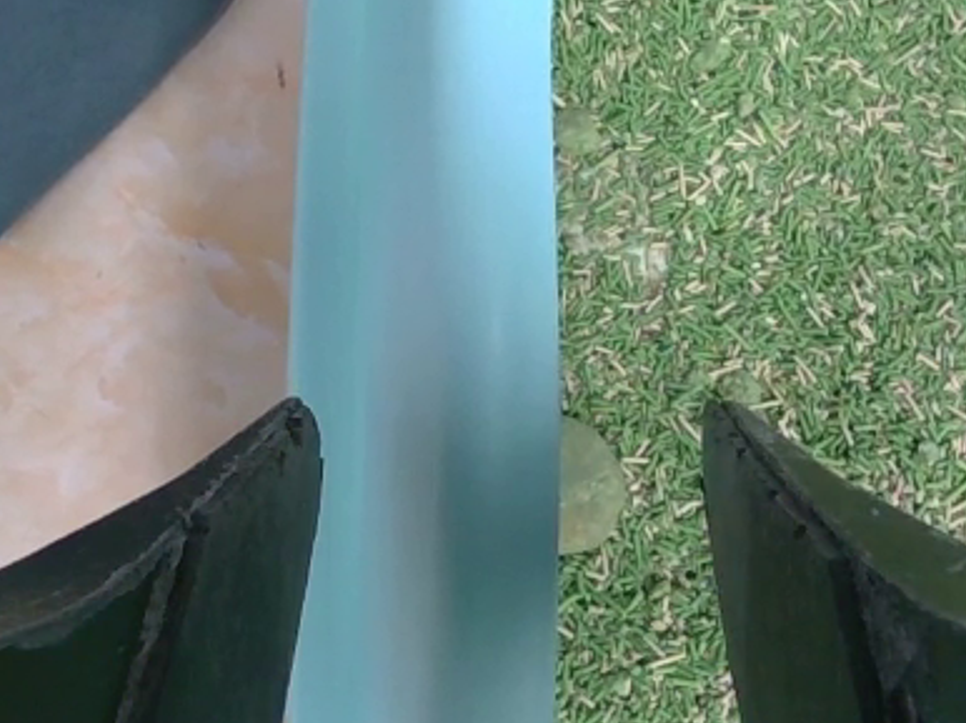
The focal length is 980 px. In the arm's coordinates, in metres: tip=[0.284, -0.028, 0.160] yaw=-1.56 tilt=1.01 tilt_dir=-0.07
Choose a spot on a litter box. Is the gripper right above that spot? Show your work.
Litter box: pixel (431, 201)
Where the gripper would land: (511, 427)
Gap right in the picture ~ -0.013 m
Gap up in the picture ~ 0.032 m
Picture right, in the arm's axes = (cos(yaw), sin(yaw)) = (cos(-1.56), sin(-1.56)) = (0.011, -1.000)
Picture up, in the arm's axes = (-sin(yaw), cos(yaw)) = (1.000, 0.011)
Move = gap right * picture right + gap up * picture up = -0.013 * (0.011, -1.000) + 0.032 * (1.000, 0.011) = (0.032, 0.013) m
New position = tip + move = (0.284, -0.028) + (0.032, 0.013) = (0.316, -0.015) m
Length of the move = sqrt(0.032**2 + 0.013**2) = 0.035 m
Lined up (within 0.02 m)? 0.035 >= 0.02, so no
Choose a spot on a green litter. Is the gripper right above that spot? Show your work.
Green litter: pixel (894, 201)
Where the gripper would land: (511, 427)
Gap right in the picture ~ 0.135 m
Gap up in the picture ~ 0.070 m
Picture right, in the arm's axes = (cos(yaw), sin(yaw)) = (cos(-1.56), sin(-1.56)) = (0.011, -1.000)
Picture up, in the arm's axes = (-sin(yaw), cos(yaw)) = (1.000, 0.011)
Move = gap right * picture right + gap up * picture up = 0.135 * (0.011, -1.000) + 0.070 * (1.000, 0.011) = (0.071, -0.134) m
New position = tip + move = (0.284, -0.028) + (0.071, -0.134) = (0.355, -0.162) m
Length of the move = sqrt(0.071**2 + (-0.134)**2) = 0.152 m
Lined up (within 0.02 m)? 0.152 >= 0.02, so no
